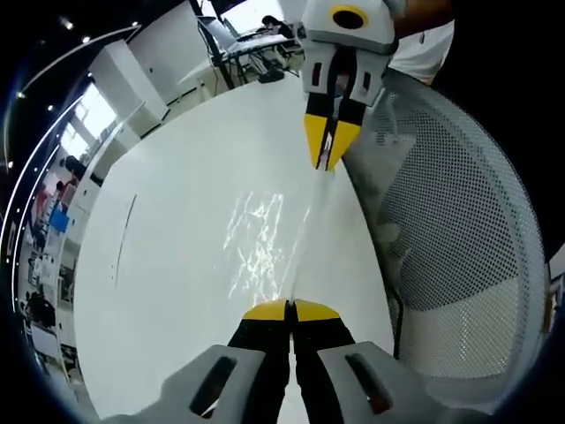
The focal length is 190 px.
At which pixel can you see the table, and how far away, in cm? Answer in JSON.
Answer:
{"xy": [177, 177], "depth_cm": 41.6}

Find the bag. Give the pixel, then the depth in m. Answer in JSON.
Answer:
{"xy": [265, 238], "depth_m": 0.269}

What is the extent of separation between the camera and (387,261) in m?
0.22

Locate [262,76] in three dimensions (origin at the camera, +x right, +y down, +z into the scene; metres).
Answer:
(-0.098, -0.521, 0.572)

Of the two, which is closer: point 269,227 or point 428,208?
point 428,208

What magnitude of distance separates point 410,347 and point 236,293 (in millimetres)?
247

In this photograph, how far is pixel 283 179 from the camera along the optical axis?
0.31 meters

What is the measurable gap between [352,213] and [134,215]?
55.6 centimetres

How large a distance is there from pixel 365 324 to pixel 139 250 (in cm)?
47.2

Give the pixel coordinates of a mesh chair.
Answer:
[450,221]

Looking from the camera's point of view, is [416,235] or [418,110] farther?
[416,235]

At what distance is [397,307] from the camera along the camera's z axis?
7.34 inches

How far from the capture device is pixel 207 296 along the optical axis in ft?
0.80

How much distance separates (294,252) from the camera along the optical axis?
249 mm

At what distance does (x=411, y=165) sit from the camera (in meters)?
0.19

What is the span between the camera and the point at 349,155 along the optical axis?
0.977 ft

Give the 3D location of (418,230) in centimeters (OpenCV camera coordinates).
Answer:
(16.2, 2.2, 19.3)

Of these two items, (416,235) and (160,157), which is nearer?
(416,235)

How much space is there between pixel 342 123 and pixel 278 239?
0.18 meters

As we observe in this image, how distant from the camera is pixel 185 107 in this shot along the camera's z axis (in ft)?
9.40
